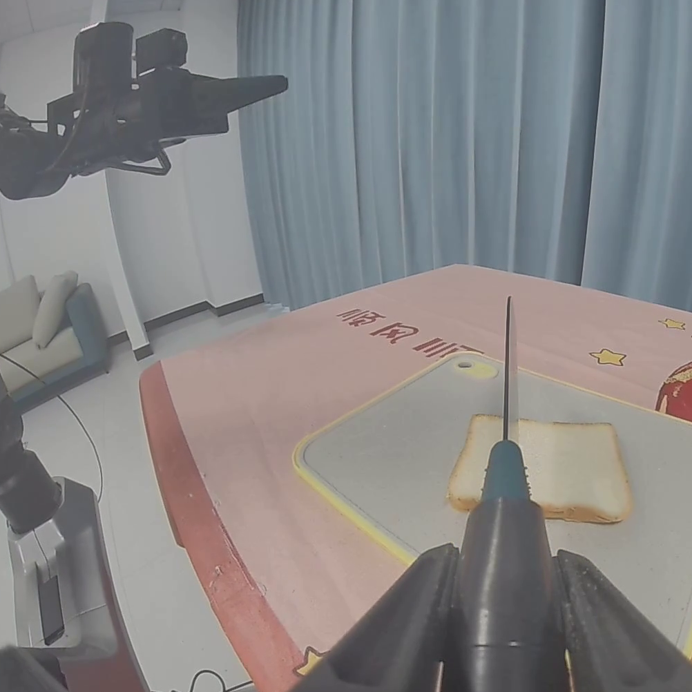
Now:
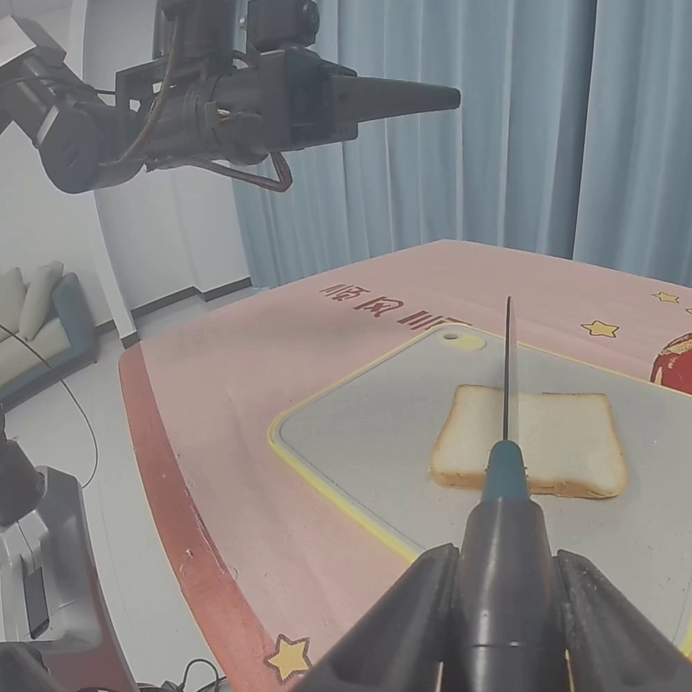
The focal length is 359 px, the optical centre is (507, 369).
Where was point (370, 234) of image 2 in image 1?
[382, 255]
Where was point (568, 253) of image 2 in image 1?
[576, 278]
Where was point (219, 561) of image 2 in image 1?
[248, 578]
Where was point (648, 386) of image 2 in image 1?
[653, 414]
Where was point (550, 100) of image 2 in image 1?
[559, 127]
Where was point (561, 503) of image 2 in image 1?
[570, 528]
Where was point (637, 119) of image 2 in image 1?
[644, 146]
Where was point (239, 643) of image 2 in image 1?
[270, 655]
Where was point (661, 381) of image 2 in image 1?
[665, 409]
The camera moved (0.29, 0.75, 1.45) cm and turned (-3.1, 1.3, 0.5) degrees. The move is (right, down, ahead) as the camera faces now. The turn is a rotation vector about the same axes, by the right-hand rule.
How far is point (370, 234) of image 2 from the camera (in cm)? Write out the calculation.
Match in image 1: (382, 255)
Lens distortion: too large to triangulate
Estimated depth: about 157.3 cm
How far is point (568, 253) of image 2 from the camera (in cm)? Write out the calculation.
Match in image 1: (576, 278)
Lens distortion: small
With the camera's turn undone = (576, 278) rotated by (3.1, -1.3, -0.5) degrees = (568, 257)
Parallax in y = 257 - 253 = 4 px, too small to triangulate
Estimated depth: about 107.4 cm
